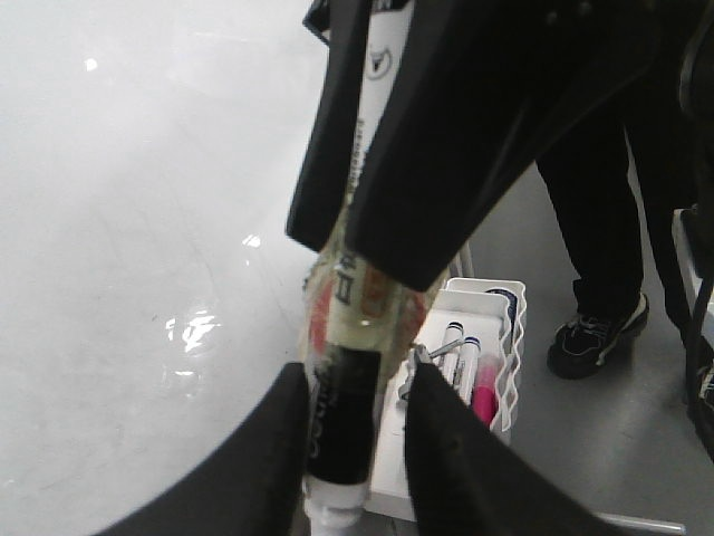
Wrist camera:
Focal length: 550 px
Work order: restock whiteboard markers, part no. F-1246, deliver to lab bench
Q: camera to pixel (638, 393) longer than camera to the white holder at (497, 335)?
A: yep
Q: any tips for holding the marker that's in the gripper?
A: Grip it firmly around the barrel, but don't squeeze hard enough to crush the plastic.
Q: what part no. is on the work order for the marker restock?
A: The part number is F-1246.
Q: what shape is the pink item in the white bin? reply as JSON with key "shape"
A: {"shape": "cylindrical"}
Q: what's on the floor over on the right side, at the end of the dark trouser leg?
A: It's a dark shoe with light stripes.
